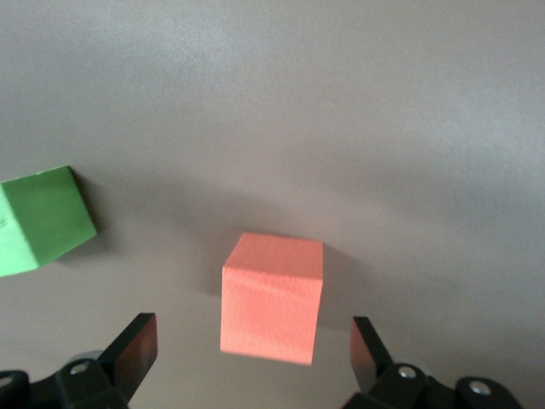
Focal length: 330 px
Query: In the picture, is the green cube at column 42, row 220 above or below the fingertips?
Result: above
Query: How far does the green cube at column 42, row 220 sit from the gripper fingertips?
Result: 16.8 cm
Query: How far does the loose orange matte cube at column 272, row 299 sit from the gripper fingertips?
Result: 3.3 cm
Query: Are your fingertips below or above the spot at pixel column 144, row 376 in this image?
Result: above
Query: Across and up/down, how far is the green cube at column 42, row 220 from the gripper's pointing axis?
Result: 14.8 cm left, 4.9 cm up
